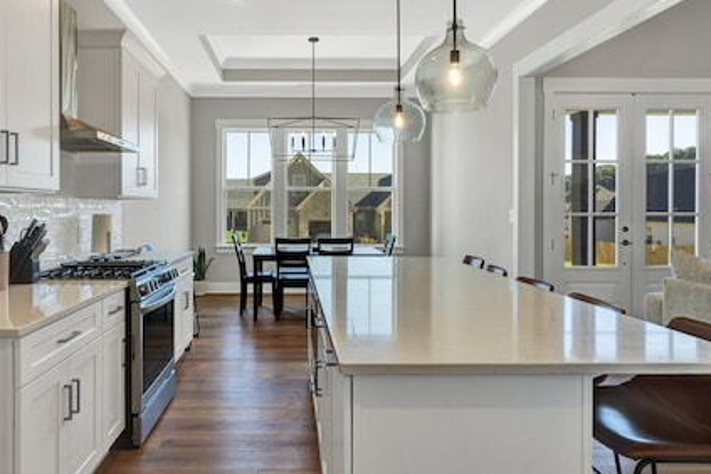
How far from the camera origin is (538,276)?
15.2 feet

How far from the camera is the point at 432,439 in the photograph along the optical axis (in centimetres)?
130

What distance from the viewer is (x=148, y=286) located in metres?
2.55

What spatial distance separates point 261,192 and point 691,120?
489cm

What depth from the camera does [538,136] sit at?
15.2 feet

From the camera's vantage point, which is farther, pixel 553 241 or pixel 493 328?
pixel 553 241

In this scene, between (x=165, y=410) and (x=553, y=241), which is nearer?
(x=165, y=410)

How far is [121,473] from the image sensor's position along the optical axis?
2.23 metres

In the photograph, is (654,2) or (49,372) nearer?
(49,372)

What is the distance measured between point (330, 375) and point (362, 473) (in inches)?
18.5

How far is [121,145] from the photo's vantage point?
9.36ft

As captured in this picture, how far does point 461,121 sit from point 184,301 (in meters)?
3.80

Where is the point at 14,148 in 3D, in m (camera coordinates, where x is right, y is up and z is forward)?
(-1.49, 0.38, 1.90)

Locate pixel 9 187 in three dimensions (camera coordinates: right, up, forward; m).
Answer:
(-1.50, 0.21, 1.89)

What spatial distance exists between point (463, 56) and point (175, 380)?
273cm

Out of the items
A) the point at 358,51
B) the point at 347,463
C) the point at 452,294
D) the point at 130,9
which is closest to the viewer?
the point at 347,463

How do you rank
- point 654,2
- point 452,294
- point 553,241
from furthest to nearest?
point 553,241 → point 654,2 → point 452,294

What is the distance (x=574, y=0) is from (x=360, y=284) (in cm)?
252

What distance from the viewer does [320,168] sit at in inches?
270

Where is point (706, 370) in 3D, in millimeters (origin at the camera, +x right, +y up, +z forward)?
(844, -320, 1331)

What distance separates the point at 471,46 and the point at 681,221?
12.7 feet

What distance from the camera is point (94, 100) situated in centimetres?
308

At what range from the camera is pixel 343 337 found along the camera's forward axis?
144cm
